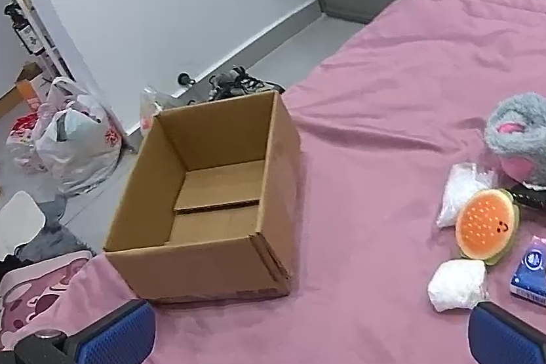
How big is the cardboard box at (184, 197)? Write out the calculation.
Real span ≈ 18.0 cm
Opposite edges: (122, 197), (297, 197)
Span in the image = 297 - 122 = 175 px
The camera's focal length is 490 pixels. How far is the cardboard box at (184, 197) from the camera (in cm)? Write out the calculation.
Distance = focal length × real span / span in the image = 490 × 18.0 / 175 = 50.4 cm
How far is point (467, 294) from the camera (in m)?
0.363
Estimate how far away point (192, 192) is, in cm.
57.8
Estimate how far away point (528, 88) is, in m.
0.539
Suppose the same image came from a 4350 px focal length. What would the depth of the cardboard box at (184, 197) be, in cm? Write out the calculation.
Distance = focal length × real span / span in the image = 4350 × 18.0 / 175 = 447.4 cm
